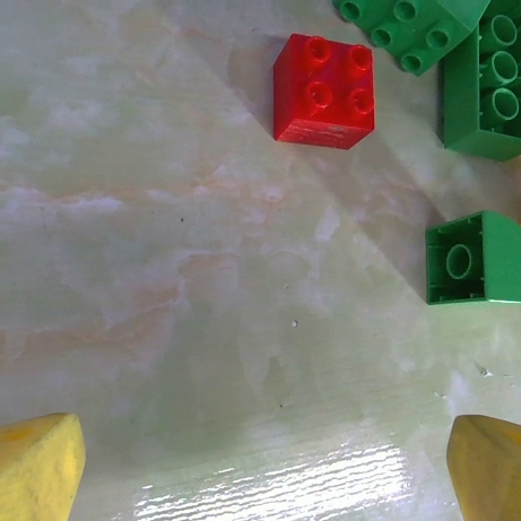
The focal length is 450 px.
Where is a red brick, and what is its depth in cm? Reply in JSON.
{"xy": [324, 92], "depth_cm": 14.8}
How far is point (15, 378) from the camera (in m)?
0.133
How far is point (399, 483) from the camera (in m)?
0.165
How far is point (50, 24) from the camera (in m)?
0.147
